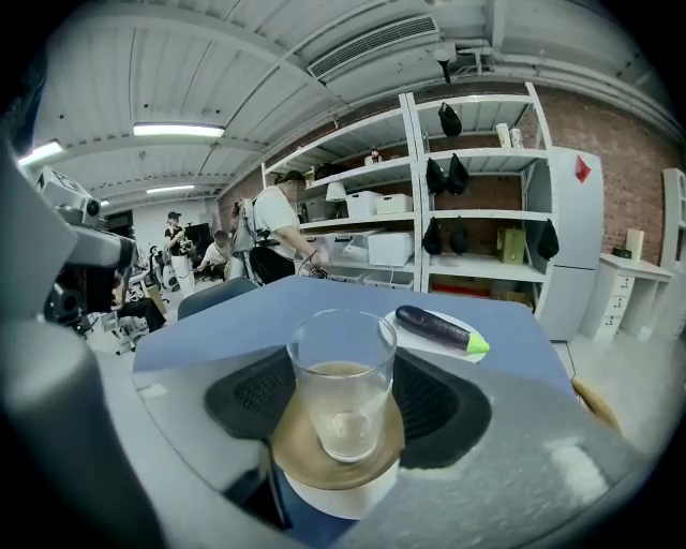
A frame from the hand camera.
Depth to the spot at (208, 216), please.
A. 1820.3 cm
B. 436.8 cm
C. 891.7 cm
B

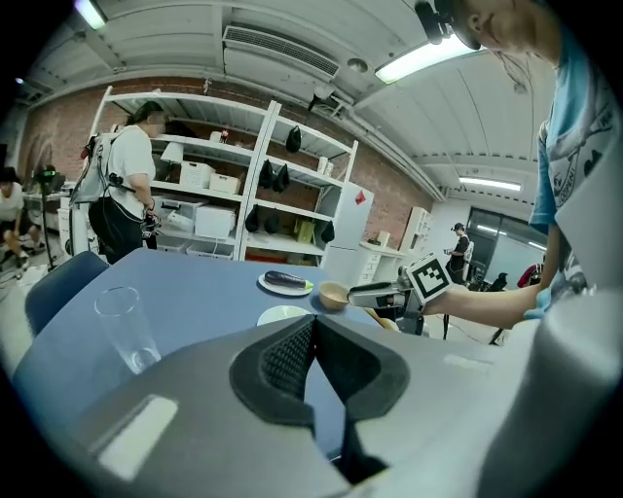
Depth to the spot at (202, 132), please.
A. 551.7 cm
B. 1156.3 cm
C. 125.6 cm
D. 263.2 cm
C

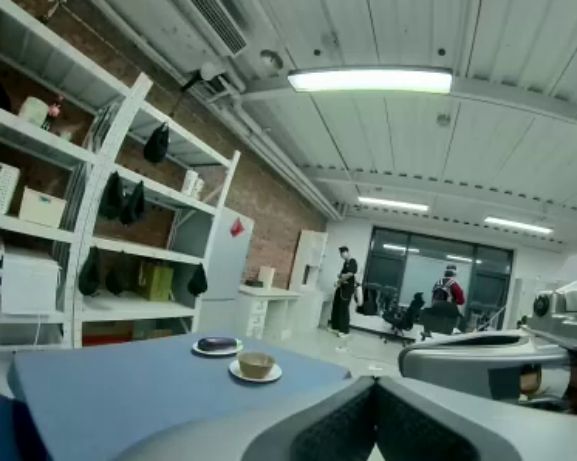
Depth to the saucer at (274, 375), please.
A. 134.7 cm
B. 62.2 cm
B

